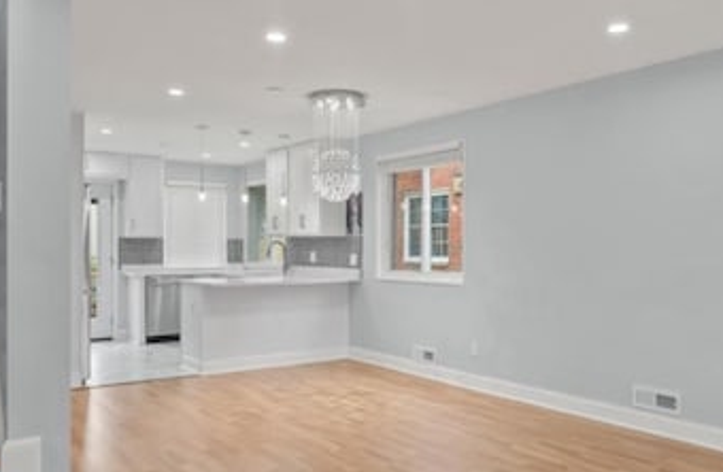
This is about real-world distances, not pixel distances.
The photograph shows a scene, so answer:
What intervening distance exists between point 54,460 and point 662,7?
3618 millimetres

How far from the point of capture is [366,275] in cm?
686

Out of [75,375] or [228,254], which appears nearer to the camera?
[75,375]

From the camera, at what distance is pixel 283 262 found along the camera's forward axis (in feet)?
27.5

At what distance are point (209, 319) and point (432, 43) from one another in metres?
3.52

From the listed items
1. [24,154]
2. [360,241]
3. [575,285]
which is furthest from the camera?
[360,241]

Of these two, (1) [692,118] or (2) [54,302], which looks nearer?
(2) [54,302]

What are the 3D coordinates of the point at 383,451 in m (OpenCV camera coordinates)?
(0.13, 1.32, 3.86)

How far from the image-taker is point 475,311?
5.62 meters

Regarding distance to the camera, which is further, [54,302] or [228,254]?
[228,254]

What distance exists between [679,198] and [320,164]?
2613 mm

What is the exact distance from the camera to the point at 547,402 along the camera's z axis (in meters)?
4.99

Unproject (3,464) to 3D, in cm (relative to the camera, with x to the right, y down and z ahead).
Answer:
(-139, 89, 236)

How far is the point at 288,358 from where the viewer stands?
6581 mm

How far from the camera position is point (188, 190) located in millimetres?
9053

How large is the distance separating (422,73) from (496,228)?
1.60 metres

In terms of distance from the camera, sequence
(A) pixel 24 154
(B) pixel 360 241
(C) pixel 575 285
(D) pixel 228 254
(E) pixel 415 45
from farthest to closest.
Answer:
(D) pixel 228 254 → (B) pixel 360 241 → (C) pixel 575 285 → (E) pixel 415 45 → (A) pixel 24 154

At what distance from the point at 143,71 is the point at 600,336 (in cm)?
384

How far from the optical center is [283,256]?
331 inches

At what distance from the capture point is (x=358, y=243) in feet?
23.1

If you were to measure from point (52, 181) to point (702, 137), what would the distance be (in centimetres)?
382

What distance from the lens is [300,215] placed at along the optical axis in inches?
291

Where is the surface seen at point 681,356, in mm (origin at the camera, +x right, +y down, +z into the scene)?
(2075, 783, 4210)
